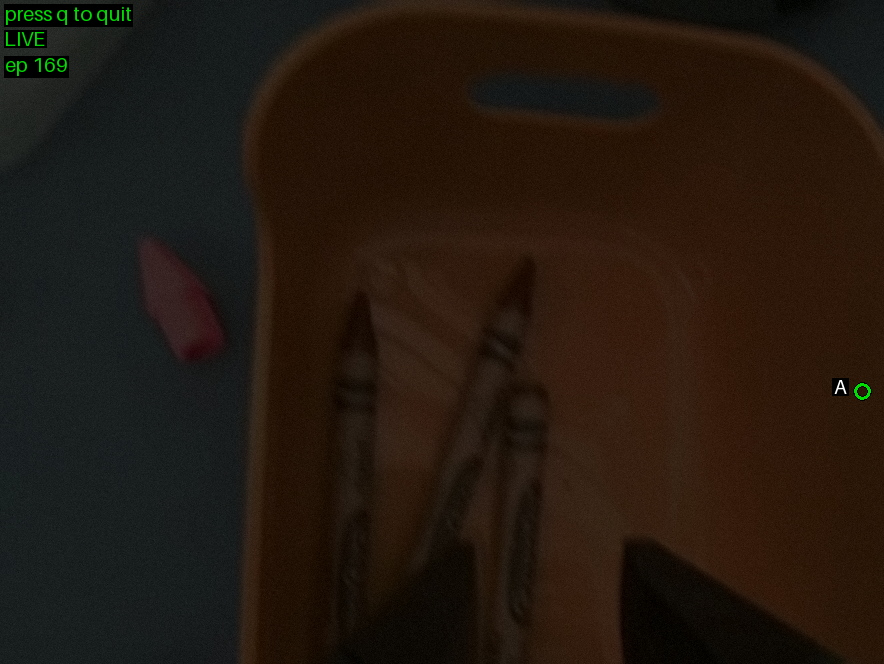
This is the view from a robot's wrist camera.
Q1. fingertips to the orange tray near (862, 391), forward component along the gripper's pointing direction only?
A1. approximately 1.4 inches

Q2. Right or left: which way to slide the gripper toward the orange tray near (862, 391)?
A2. right

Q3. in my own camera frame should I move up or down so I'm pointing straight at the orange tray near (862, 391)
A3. up

